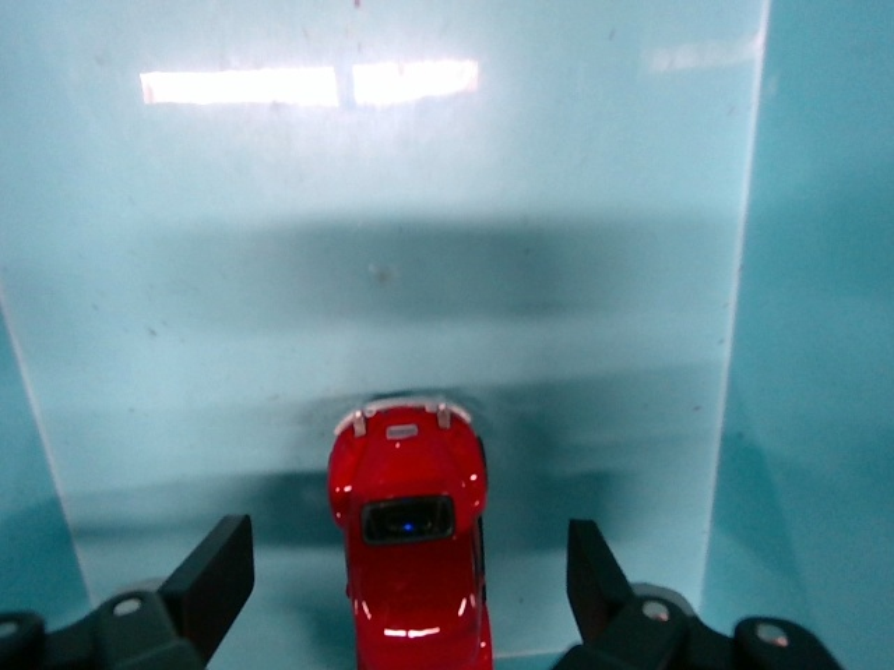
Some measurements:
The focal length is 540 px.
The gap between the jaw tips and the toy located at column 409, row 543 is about 2.1 cm.
